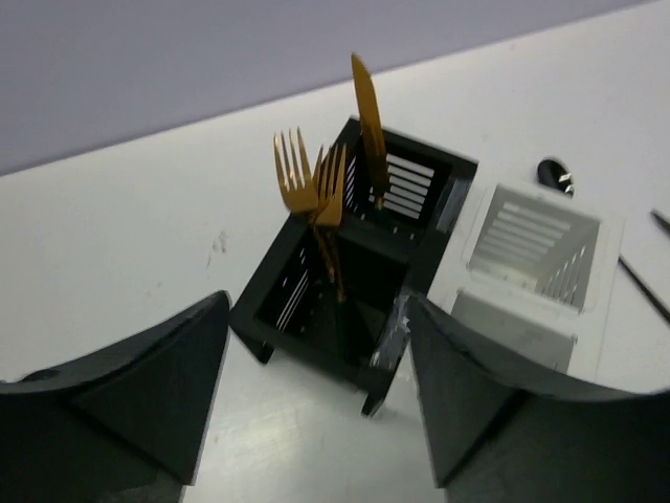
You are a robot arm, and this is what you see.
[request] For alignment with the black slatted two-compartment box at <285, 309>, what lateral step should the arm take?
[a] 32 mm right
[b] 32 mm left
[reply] b
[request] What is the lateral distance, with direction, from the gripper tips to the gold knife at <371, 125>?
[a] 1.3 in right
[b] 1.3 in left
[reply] a
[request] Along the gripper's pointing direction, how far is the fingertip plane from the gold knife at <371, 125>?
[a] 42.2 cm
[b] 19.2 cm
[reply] b
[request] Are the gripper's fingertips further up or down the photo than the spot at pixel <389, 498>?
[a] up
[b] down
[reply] a
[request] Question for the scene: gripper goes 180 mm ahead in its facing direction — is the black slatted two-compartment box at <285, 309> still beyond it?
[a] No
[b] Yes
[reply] a
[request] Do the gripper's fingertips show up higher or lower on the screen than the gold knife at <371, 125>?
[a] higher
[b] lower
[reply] b
